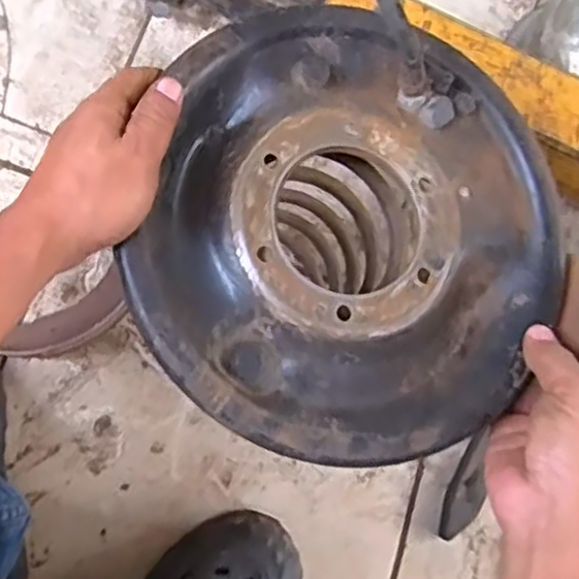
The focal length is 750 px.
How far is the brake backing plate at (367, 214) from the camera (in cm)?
44.2
